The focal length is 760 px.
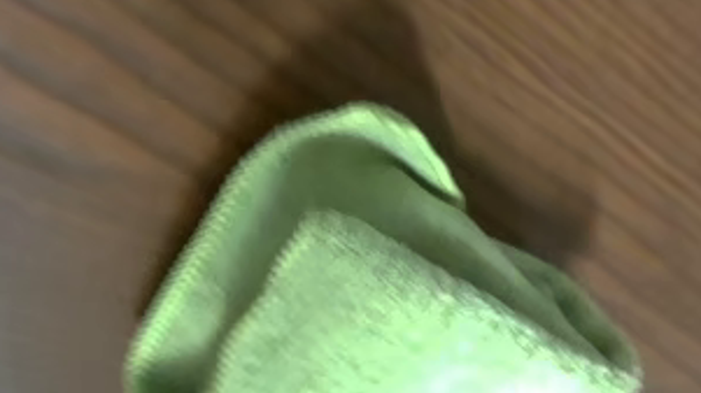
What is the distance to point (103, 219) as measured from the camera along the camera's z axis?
21.1cm

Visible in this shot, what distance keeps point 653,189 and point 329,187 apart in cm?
16.3

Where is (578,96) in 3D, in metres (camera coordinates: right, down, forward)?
(0.080, -0.035, 0.275)

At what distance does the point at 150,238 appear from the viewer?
0.721 feet

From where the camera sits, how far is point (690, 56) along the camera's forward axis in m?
0.294

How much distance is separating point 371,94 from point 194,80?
2.24 inches

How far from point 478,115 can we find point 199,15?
0.102 metres

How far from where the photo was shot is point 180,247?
226mm

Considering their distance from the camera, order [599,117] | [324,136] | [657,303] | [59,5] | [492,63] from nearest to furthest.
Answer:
[59,5] < [324,136] < [492,63] < [599,117] < [657,303]

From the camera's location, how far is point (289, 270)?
19.6cm

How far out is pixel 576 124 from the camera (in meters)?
0.280

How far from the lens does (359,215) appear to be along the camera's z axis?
20.8 centimetres

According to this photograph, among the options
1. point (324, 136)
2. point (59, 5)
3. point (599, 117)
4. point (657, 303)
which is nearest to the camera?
point (59, 5)

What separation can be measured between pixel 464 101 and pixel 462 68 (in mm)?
11

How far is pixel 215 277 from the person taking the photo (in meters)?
0.208

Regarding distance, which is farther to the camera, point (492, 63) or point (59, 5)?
point (492, 63)

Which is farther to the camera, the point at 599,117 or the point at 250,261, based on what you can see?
the point at 599,117

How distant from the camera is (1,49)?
184 millimetres

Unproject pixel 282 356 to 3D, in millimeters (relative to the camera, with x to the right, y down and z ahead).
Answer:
(-19, 45, 209)

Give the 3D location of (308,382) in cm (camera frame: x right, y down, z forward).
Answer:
(-1.3, 5.4, 21.6)

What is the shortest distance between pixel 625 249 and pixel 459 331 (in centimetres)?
13.4

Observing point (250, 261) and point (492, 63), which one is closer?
point (250, 261)
